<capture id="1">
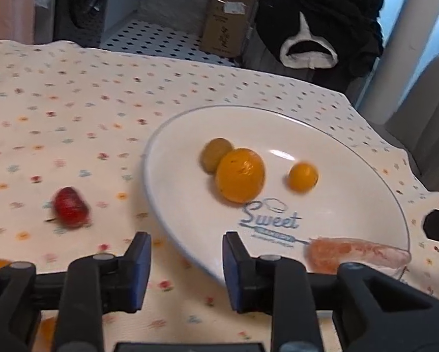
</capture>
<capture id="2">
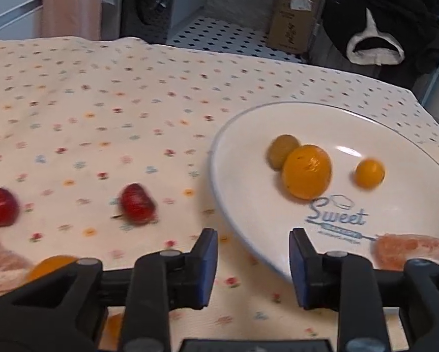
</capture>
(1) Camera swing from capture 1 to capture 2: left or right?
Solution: left
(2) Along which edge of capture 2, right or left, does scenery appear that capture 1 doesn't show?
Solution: left
